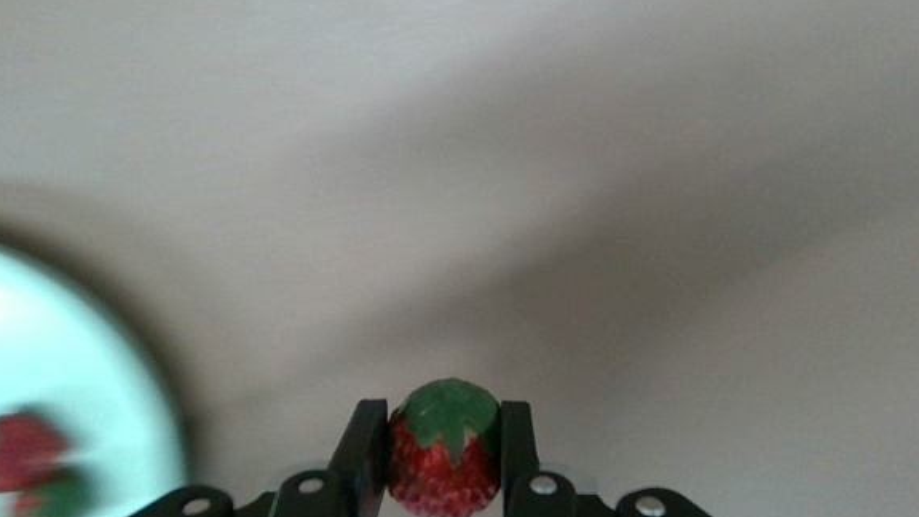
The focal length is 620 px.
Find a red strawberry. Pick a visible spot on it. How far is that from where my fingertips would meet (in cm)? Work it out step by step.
Where the fingertips would meet: at (441, 437), depth ≈ 16.4 cm
Red strawberry: at (445, 428), depth ≈ 13.7 cm
Ahead = object depth - fingertip depth = 13.7 - 16.4 = -2.7 cm
Right of the fingertips ≈ 0.3 cm
Down from the fingertips ≈ -1.2 cm
Distance = √(ahead² + right² + down²) = √((-2.7)² + 0.3² + (-1.2)²) = 3.0 cm
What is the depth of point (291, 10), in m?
0.221
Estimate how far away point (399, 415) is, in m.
0.146
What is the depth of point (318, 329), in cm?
25.1
